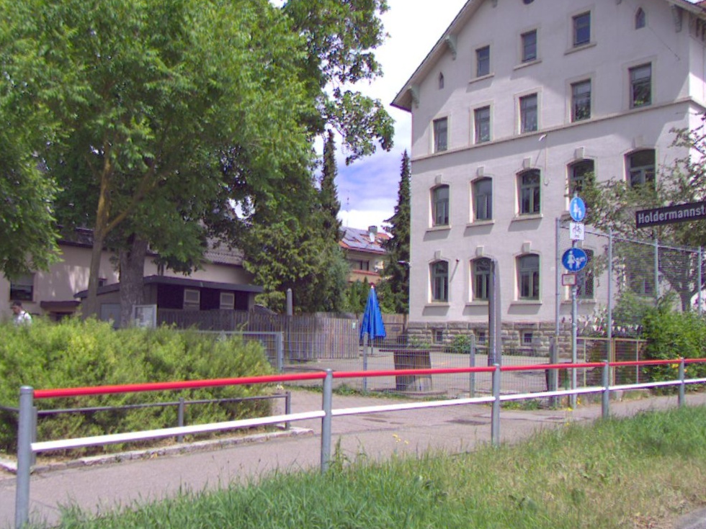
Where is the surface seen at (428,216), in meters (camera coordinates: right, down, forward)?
(3.69, -2.33, 38.67)

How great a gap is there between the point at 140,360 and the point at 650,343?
12191mm

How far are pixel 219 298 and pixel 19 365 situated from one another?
2200 cm

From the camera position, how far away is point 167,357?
7.51 m

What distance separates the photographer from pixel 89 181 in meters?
20.8

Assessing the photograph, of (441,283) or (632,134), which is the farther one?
(441,283)

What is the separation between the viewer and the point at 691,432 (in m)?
7.95

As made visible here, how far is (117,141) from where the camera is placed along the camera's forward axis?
706 cm

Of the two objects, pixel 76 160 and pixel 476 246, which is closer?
pixel 76 160

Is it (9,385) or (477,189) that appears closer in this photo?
(9,385)

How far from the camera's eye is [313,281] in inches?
1577

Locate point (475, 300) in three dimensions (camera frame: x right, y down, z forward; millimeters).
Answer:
(5712, 1723, 36319)

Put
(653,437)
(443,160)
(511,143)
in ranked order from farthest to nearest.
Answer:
(443,160), (511,143), (653,437)

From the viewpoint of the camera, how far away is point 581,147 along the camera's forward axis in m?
33.6

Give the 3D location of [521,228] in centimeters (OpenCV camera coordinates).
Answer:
(748, -153, 3518)

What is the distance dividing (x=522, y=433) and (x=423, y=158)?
30.4 meters

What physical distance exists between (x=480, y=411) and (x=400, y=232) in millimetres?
38533

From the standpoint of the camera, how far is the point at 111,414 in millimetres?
6854

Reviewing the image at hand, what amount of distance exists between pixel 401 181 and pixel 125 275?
3205cm

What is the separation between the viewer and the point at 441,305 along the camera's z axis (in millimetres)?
37672

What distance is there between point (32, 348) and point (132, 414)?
1191 mm

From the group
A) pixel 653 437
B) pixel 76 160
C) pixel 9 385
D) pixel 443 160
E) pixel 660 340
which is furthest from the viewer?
pixel 443 160

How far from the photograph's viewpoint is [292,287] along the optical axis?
124 feet
